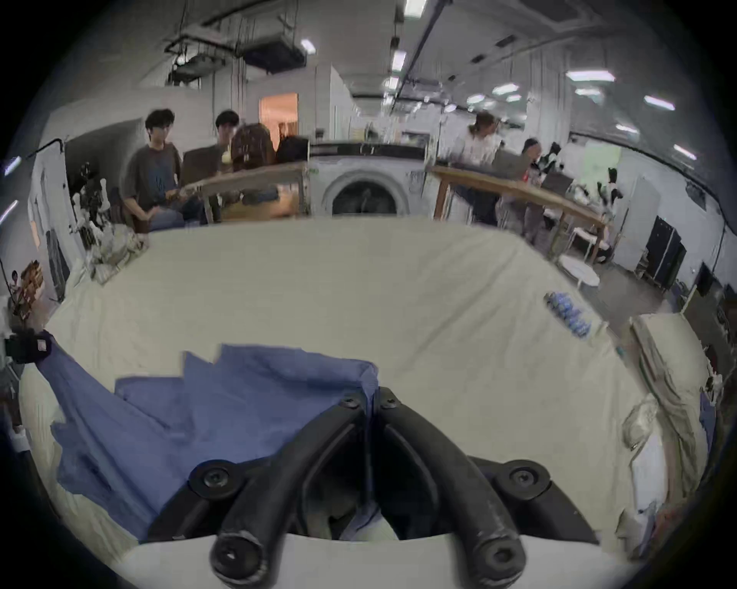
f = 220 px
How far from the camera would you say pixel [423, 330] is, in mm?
Pixel [423, 330] sits about 325 mm away.
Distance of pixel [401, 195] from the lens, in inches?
It's 40.9 in away.
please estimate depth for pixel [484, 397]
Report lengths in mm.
It's 235 mm away.
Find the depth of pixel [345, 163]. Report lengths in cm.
93.3 cm.
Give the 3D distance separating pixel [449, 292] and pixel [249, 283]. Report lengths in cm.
It comes to 40.6 cm.
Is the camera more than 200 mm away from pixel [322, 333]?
Yes
